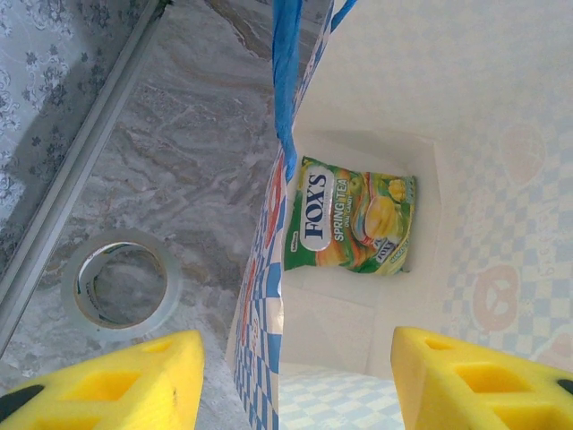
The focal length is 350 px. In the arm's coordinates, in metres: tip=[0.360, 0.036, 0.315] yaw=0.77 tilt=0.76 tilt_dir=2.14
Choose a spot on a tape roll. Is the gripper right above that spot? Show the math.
Tape roll: pixel (82, 306)
Going straight down, the gripper lands at: (284, 343)
Error right in the image ~ -0.150 m
Error up in the image ~ 0.020 m
Image right, in the arm's axes = (cos(yaw), sin(yaw)) = (cos(0.77), sin(0.77)) = (0.718, 0.696)
Image up, in the arm's axes = (-sin(yaw), cos(yaw)) = (-0.696, 0.718)
Move = error right * image right + error up * image up = -0.150 * (0.718, 0.696) + 0.020 * (-0.696, 0.718) = (-0.122, -0.090) m
Goal = tip + move = (0.360, 0.036) + (-0.122, -0.090) = (0.238, -0.054) m
Length of the move = sqrt((-0.122)**2 + (-0.090)**2) = 0.152 m
Lined up (within 0.02 m)? 0.152 >= 0.02, so no
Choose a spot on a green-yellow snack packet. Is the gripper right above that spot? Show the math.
Green-yellow snack packet: pixel (351, 221)
Going straight down, the gripper lands at: (284, 343)
Error right in the image ~ 0.113 m
Error up in the image ~ 0.115 m
Image right, in the arm's axes = (cos(yaw), sin(yaw)) = (cos(0.77), sin(0.77)) = (0.718, 0.696)
Image up, in the arm's axes = (-sin(yaw), cos(yaw)) = (-0.696, 0.718)
Move = error right * image right + error up * image up = 0.113 * (0.718, 0.696) + 0.115 * (-0.696, 0.718) = (0.001, 0.161) m
Goal = tip + move = (0.360, 0.036) + (0.001, 0.161) = (0.361, 0.197) m
Length of the move = sqrt(0.001**2 + 0.161**2) = 0.161 m
Lined up (within 0.02 m)? 0.161 >= 0.02, so no
